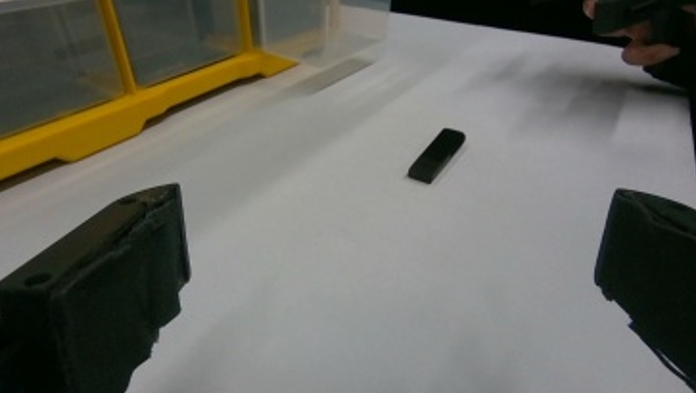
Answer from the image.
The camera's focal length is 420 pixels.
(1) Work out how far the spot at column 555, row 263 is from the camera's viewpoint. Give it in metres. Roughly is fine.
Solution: About 0.20 m from the camera.
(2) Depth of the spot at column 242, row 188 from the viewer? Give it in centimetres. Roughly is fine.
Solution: I'd say 25 cm.
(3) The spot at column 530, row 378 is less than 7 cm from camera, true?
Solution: no
